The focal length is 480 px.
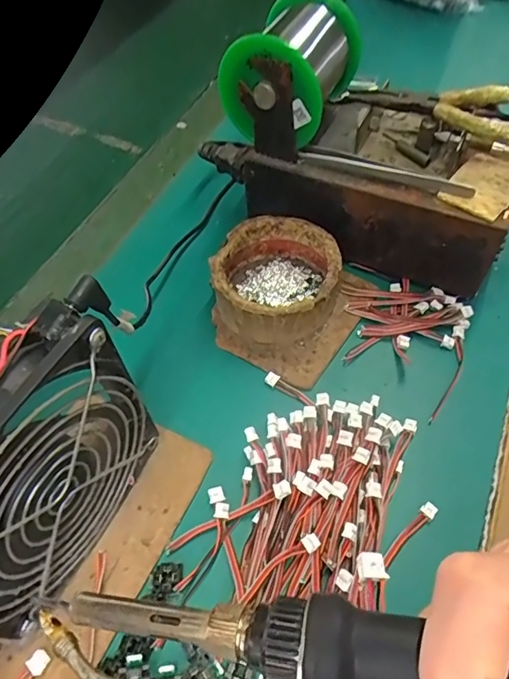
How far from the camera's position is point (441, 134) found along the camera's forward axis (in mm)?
316

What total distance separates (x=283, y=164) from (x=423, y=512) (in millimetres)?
237

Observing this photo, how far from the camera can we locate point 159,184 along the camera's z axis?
0.423 meters

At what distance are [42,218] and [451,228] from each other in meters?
0.327

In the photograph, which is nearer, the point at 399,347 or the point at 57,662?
the point at 57,662

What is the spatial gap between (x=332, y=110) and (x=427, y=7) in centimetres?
37.4

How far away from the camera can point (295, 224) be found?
0.332 m

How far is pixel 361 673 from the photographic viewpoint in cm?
10.6

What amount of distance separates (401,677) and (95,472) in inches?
6.49

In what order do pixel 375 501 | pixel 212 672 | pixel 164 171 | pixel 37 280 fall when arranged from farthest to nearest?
pixel 164 171, pixel 37 280, pixel 375 501, pixel 212 672

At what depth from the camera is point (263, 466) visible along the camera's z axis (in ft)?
0.866

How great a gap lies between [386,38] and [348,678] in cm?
77.8

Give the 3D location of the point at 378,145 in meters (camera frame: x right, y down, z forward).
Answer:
(0.086, -0.134, 0.333)

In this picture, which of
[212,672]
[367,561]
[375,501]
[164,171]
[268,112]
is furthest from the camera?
[164,171]

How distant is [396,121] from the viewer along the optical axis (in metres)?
0.330

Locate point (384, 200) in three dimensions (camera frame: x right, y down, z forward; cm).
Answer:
(8.3, -8.9, 30.8)

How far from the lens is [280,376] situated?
30.9 centimetres

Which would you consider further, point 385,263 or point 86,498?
point 385,263

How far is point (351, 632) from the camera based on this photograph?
4.40 inches

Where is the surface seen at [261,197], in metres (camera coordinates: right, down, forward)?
(0.005, -0.104, 0.353)

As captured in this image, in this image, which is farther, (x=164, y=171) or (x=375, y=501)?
(x=164, y=171)

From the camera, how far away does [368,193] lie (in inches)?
12.16

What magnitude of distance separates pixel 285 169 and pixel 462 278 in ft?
0.463
